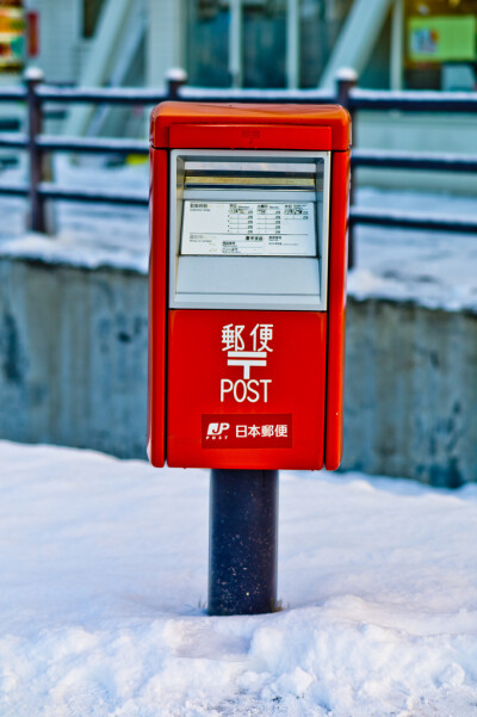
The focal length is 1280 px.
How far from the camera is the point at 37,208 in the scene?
30.3ft

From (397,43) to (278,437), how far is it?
432 inches

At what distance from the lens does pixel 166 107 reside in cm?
335

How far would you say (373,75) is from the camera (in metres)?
13.8

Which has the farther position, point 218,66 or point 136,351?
point 218,66

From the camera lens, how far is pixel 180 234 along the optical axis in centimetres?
332

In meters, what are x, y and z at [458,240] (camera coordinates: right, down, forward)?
(1.77, -0.95, 10.29)

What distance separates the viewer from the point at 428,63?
1354cm

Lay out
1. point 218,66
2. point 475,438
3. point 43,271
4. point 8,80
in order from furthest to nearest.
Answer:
point 8,80, point 218,66, point 43,271, point 475,438

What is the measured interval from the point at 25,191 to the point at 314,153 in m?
6.23

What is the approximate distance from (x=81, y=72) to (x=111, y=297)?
11.0m

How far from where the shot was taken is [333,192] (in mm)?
3273

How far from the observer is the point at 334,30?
14188mm

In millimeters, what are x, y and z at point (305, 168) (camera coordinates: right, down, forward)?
(173, -488, 3293)

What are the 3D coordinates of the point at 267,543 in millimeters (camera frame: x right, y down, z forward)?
(81, 512, 3543)

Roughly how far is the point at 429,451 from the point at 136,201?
283cm

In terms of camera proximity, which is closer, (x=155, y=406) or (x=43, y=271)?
(x=155, y=406)

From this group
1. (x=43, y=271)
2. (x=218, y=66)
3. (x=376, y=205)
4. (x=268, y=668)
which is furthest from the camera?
(x=218, y=66)

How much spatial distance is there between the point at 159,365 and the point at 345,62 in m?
10.6

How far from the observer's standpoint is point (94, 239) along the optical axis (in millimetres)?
9570

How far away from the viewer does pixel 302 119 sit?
10.6ft

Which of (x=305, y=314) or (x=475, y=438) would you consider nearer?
(x=305, y=314)

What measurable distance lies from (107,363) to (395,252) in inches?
101
